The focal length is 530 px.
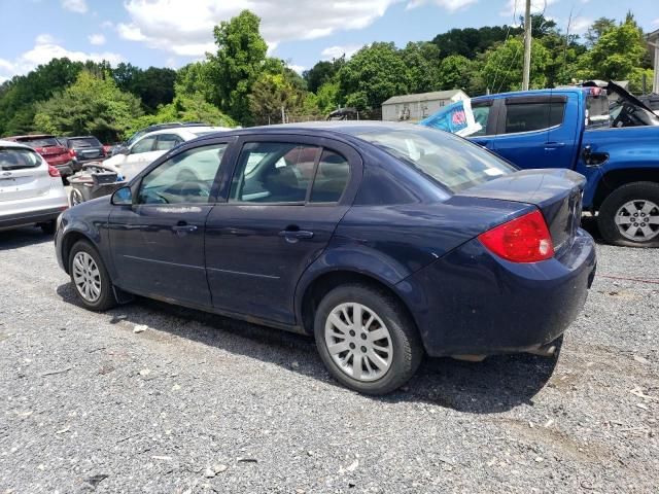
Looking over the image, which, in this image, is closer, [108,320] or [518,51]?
[108,320]

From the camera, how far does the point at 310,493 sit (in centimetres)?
243

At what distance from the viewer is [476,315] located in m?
2.78

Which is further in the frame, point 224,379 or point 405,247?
point 224,379

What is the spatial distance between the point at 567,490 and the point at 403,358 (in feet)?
3.36

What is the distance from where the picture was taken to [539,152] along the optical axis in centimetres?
648

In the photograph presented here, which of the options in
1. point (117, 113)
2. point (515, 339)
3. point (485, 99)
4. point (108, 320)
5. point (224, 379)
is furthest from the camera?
point (117, 113)

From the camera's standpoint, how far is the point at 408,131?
388cm

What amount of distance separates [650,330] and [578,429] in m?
1.55

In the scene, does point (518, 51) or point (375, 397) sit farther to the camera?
point (518, 51)

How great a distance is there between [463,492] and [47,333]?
12.2ft

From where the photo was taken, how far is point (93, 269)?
495 centimetres

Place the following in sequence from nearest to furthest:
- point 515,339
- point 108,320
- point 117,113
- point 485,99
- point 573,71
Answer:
point 515,339, point 108,320, point 485,99, point 117,113, point 573,71

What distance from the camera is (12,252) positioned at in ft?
26.7

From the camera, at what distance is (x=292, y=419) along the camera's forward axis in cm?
303

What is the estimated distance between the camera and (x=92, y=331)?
4.54 meters

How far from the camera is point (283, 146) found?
3652 mm

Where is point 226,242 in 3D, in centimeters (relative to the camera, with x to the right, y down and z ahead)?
(-71, -3, 369)

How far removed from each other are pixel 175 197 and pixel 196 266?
64cm

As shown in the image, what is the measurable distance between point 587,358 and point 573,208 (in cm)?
103

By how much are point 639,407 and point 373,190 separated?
74.4 inches

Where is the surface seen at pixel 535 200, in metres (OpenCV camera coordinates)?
(1.11, -0.25, 2.87)

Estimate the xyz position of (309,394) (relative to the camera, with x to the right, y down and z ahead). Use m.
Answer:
(-0.12, 0.91, 3.30)
